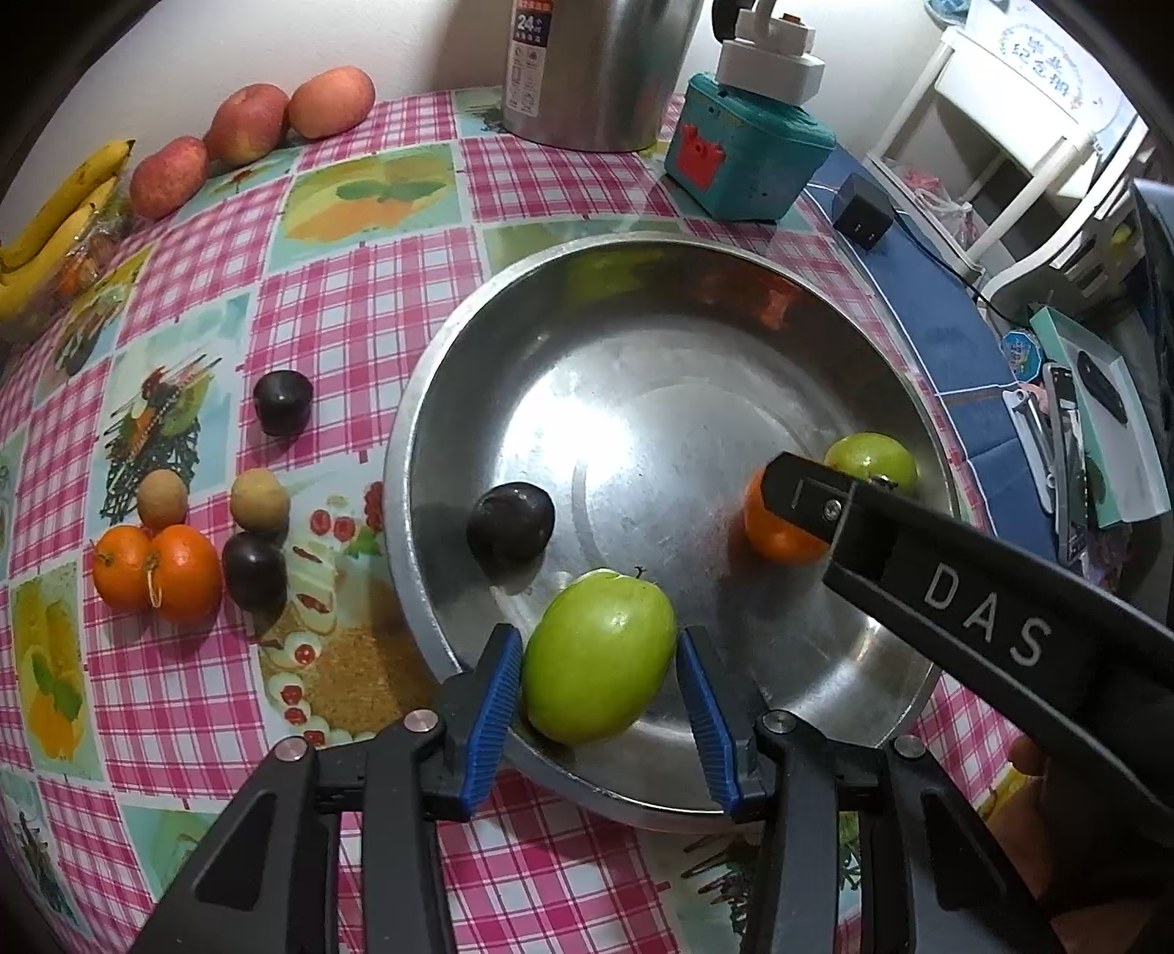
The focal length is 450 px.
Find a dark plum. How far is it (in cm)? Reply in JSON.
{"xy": [509, 529], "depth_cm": 13.9}
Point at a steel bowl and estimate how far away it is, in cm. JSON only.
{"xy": [412, 439], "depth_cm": 12.7}
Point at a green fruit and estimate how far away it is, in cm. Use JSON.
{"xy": [872, 458], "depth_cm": 15.9}
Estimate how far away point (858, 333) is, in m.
0.180
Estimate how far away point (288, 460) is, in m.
0.149
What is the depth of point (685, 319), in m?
0.194
